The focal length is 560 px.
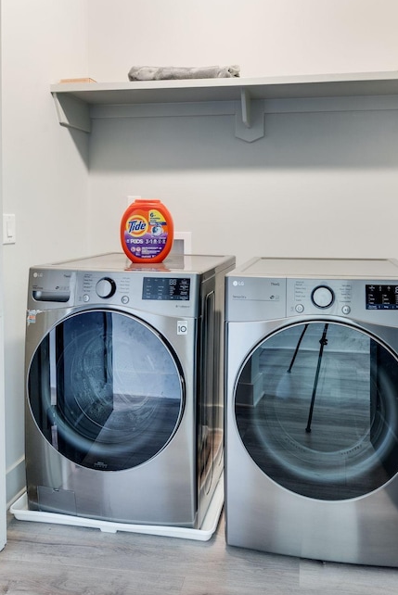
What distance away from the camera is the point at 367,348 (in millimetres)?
1681

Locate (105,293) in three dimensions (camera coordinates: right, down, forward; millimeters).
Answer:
(-310, -17, 1862)

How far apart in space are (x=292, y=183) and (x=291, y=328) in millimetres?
1048

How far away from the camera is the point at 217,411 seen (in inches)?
103

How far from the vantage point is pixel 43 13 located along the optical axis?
7.19 feet

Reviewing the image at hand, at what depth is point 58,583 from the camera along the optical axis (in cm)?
171

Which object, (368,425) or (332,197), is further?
(332,197)

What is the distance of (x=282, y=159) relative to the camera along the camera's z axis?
2.53 meters

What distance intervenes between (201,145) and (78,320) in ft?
3.70

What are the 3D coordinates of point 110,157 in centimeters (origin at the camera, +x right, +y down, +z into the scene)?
(-43, -69, 269)

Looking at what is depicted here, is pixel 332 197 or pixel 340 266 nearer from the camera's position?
pixel 340 266

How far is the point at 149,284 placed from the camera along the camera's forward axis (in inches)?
72.2

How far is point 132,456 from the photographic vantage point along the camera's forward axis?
75.7 inches

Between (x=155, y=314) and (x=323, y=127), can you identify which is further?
(x=323, y=127)

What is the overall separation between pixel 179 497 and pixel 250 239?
1.21 m

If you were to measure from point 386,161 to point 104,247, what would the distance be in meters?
1.40

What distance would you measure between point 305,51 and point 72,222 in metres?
1.33

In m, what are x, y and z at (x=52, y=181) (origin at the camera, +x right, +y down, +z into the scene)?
(-0.62, -0.50, 2.33)

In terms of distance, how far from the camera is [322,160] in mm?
2499

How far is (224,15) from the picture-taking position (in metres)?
2.50

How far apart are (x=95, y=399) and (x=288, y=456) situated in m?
0.68
